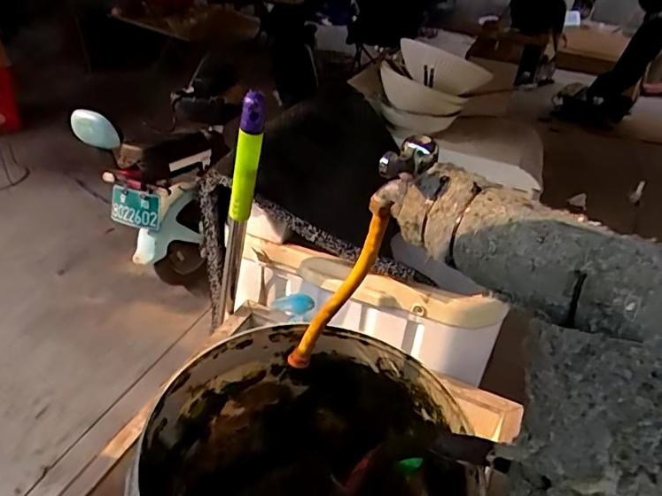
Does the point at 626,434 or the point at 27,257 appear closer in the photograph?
the point at 626,434

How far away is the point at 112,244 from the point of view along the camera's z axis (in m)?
2.161

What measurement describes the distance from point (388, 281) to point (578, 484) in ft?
1.643

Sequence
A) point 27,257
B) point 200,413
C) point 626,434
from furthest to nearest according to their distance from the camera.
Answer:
point 27,257, point 200,413, point 626,434

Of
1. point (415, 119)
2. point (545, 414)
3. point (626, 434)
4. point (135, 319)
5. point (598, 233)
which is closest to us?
point (626, 434)

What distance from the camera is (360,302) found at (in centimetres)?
77.4

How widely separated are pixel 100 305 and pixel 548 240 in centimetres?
180.7

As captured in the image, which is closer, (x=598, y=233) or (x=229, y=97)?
(x=598, y=233)

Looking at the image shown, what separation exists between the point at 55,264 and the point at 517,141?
170.4cm

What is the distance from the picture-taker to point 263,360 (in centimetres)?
56.9

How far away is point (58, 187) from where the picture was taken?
242.4cm

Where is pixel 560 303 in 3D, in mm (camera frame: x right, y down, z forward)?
(132, 32, 300)

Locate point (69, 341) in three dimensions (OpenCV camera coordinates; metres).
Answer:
(-0.851, 0.304, 1.698)

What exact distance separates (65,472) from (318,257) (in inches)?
40.57

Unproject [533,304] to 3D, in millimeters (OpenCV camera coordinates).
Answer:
(124, 35, 322)

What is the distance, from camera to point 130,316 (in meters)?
1.817

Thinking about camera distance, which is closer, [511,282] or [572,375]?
[572,375]

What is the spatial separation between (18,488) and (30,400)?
0.898ft

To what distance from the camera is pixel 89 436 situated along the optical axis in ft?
4.637

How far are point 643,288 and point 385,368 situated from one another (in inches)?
12.82

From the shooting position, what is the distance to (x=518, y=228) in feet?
1.074

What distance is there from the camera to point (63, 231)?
2.170 meters

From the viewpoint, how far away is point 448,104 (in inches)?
39.75
